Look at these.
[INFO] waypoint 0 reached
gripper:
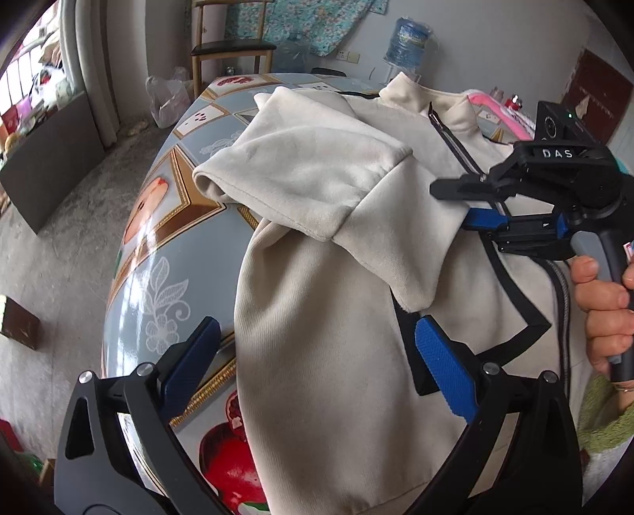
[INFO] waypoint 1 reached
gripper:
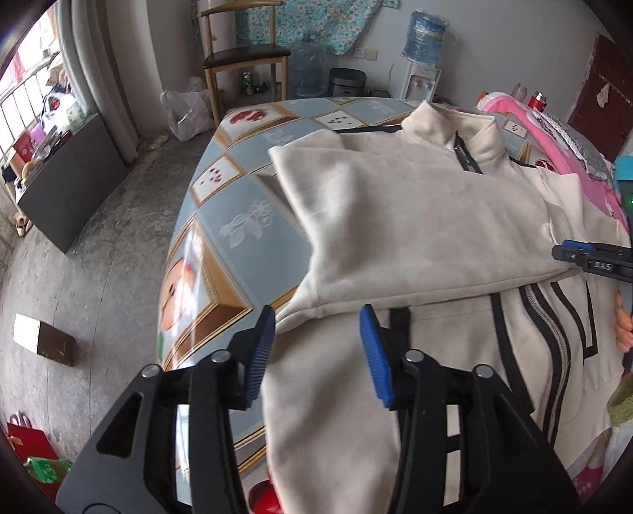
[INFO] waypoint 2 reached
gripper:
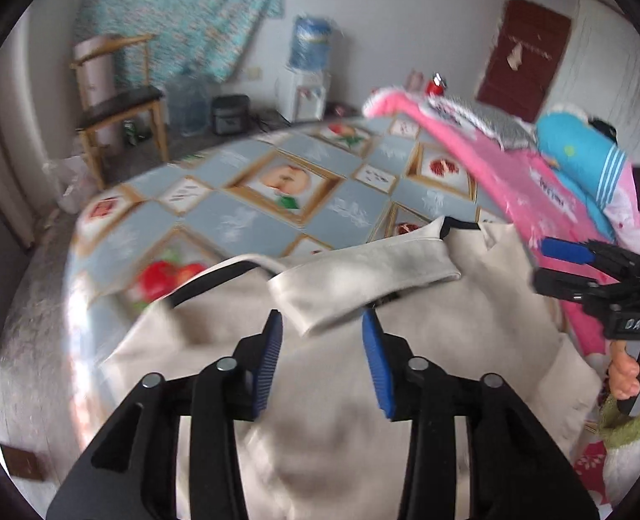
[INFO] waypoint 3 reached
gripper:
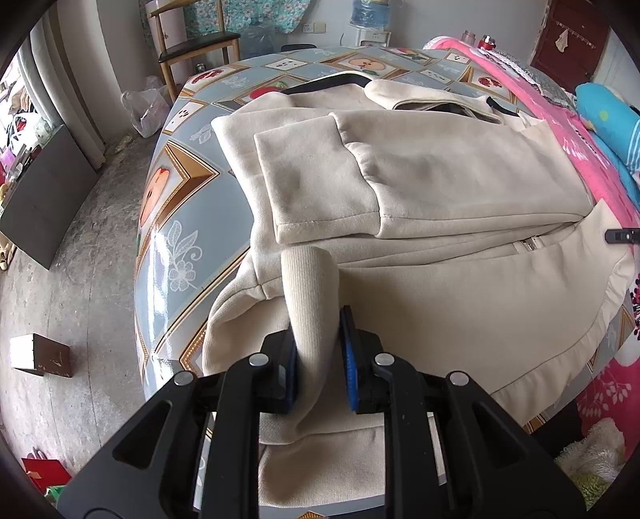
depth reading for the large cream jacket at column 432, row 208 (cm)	15.3
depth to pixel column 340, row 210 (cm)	14.7
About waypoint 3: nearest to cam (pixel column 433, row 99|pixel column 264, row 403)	pixel column 264, row 403
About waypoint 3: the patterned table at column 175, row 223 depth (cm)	16.7
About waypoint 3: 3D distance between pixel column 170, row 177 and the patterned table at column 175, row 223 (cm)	6.6
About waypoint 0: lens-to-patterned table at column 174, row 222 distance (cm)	14.5
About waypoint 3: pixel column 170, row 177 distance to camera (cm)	19.6
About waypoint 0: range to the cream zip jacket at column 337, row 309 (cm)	12.3
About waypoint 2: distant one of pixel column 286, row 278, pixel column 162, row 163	pixel column 162, row 163
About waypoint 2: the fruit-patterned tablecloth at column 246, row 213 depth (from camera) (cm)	30.7
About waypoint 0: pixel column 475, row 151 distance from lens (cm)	28.3
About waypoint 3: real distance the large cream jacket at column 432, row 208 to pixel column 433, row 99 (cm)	16.9
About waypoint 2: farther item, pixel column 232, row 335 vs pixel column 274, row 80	pixel column 274, row 80
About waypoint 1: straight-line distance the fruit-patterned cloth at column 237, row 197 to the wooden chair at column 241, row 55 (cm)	108.0
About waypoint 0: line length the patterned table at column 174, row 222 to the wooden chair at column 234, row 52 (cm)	113.5
